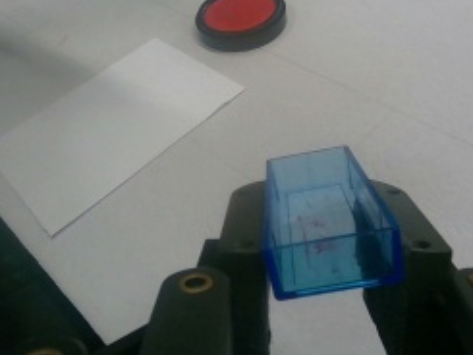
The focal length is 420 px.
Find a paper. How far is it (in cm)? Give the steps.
Pixel: (72, 153)
Edges: (18, 192), (191, 60)
Apparent size = sqrt((191 - 18)^2 + (192 - 60)^2) = 218 px
Actual size ≈ 14.5 cm
Distance = focal length * actual size / apparent size = 420 * 14.5 / 218 = 27.9 cm
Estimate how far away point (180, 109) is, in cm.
27.7
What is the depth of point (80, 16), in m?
0.364
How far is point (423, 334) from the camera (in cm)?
7.7
